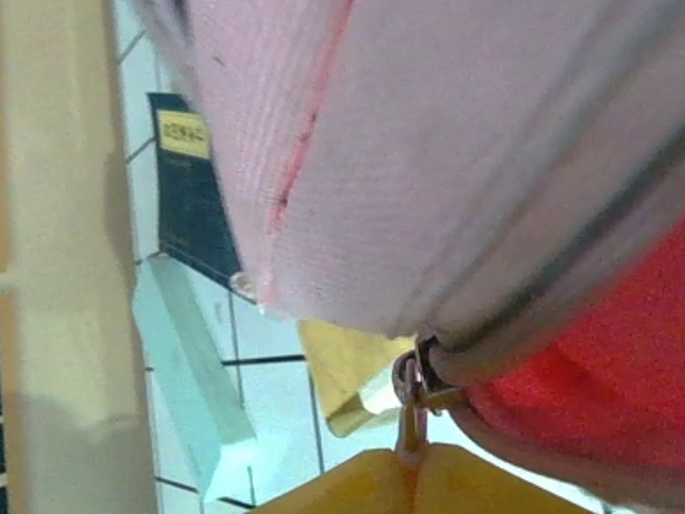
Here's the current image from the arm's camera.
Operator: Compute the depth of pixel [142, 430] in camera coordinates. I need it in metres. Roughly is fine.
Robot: About 0.75m
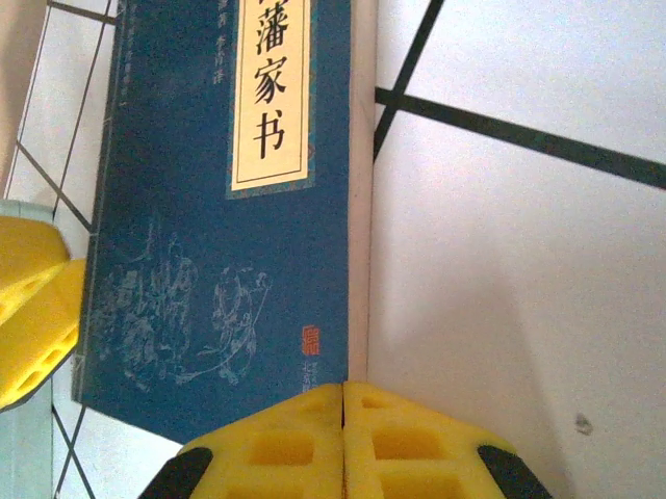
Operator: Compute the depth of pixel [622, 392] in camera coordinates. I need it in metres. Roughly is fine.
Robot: About 0.07m
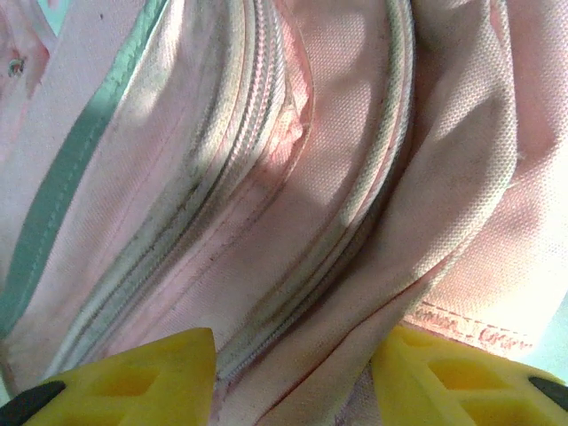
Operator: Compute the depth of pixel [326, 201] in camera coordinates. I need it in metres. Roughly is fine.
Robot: About 0.09m
